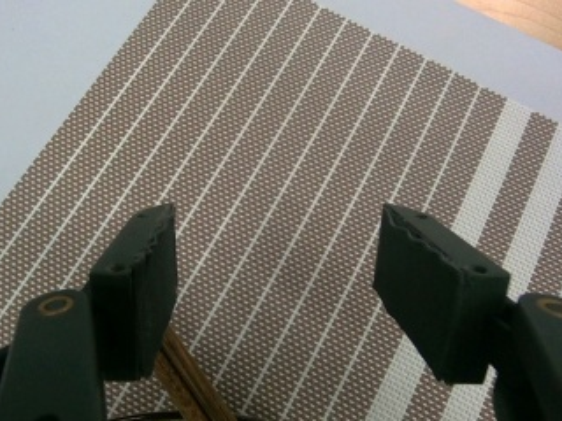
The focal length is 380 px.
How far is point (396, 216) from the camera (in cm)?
9.0
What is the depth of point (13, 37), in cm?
15.9
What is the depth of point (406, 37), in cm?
16.5
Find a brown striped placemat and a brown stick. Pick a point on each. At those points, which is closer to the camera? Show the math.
Brown striped placemat: at (260, 116), depth ≈ 15.4 cm
Brown stick: at (199, 400), depth ≈ 9.6 cm
Depths: 9.6 < 15.4
Closer to the camera: brown stick
